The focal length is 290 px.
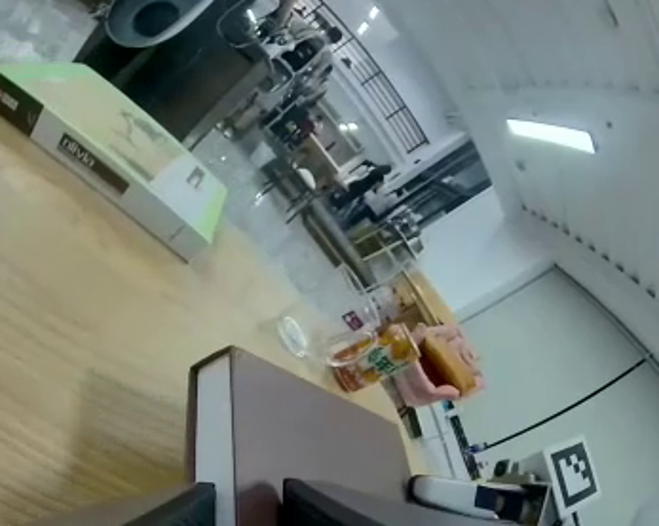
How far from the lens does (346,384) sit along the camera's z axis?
38.6 centimetres

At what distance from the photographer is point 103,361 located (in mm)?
111

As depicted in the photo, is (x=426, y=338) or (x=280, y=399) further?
(x=426, y=338)

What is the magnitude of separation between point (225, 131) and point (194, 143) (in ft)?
6.393

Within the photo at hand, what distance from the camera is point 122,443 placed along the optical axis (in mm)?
93

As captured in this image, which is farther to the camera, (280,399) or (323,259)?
(323,259)

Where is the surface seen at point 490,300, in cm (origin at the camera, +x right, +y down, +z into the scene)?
(236.3, 45.0, 416.6)

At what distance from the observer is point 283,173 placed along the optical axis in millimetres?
3552

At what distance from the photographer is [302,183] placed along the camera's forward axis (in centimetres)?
335.9

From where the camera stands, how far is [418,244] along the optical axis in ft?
18.251

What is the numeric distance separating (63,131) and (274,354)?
27.4cm

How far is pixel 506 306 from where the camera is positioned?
13.104 ft

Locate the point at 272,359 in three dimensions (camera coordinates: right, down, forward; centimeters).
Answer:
(-5.3, 9.4, 26.6)

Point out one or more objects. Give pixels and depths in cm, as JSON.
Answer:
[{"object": "book", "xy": [280, 433], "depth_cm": 10.2}]

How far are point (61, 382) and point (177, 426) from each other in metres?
0.070

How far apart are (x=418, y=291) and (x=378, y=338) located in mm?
3422

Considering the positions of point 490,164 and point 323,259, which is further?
point 490,164

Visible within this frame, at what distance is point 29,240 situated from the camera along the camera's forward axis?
110 millimetres
